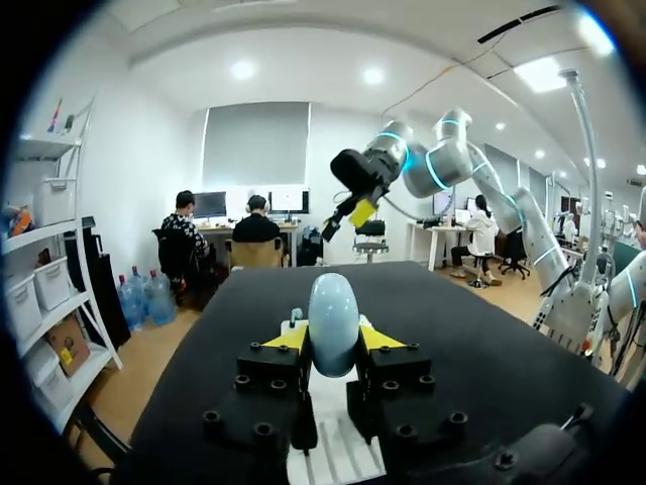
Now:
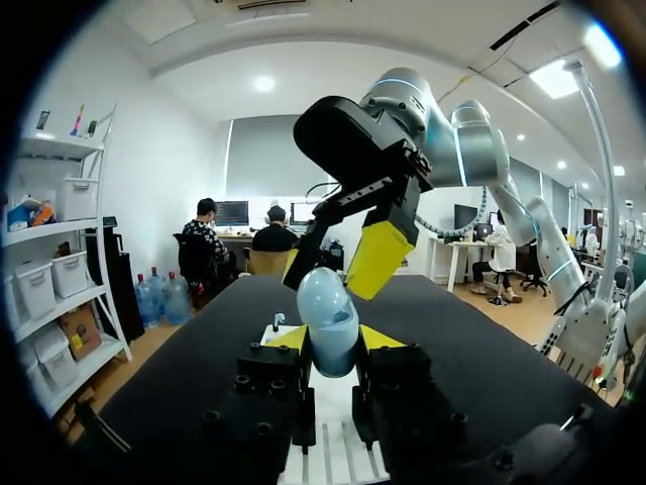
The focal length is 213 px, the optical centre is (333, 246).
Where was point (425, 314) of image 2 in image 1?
[426, 299]
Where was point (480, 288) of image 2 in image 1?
[460, 271]
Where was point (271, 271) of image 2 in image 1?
[254, 263]
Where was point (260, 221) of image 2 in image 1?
[239, 211]
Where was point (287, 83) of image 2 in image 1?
[267, 70]
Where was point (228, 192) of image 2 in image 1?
[205, 183]
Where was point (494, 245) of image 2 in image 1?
[472, 229]
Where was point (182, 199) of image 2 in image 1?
[159, 193]
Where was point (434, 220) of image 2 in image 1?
[413, 206]
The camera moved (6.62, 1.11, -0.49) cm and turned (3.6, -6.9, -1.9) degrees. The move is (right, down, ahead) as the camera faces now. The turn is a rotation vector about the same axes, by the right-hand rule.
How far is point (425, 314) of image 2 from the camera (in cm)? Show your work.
In image 1: (426, 299)
Lens distortion: too large to triangulate
Depth by eye ≈ 43.8 cm
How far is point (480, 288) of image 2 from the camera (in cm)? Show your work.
In image 1: (460, 271)
Lens distortion: too large to triangulate
Depth by eye ≈ 241.2 cm
